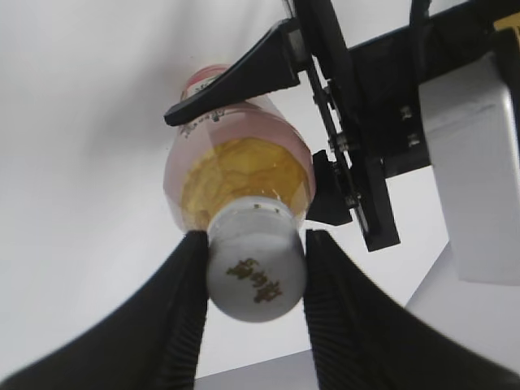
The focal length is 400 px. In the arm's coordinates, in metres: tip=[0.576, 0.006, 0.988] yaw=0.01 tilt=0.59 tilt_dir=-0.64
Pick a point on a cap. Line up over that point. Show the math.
Cap: pixel (256, 263)
Spot straight below the gripper: (258, 264)
Offset right in the picture ≈ -0.004 m
Offset up in the picture ≈ 0.012 m
Picture right, in the arm's axes = (cos(yaw), sin(yaw)) = (cos(0.01), sin(0.01)) = (1.000, 0.010)
Picture up, in the arm's axes = (-sin(yaw), cos(yaw)) = (-0.010, 1.000)
Move = offset right × picture right + offset up × picture up = -0.004 × (1.000, 0.010) + 0.012 × (-0.010, 1.000) = (-0.004, 0.012) m
Goal = tip + move = (0.576, 0.006) + (-0.004, 0.012) = (0.572, 0.018) m
Distance to move = √((-0.004)² + 0.012²) = 0.013 m
Lined up before moving (within 0.02 m)? 0.013 < 0.02, so yes
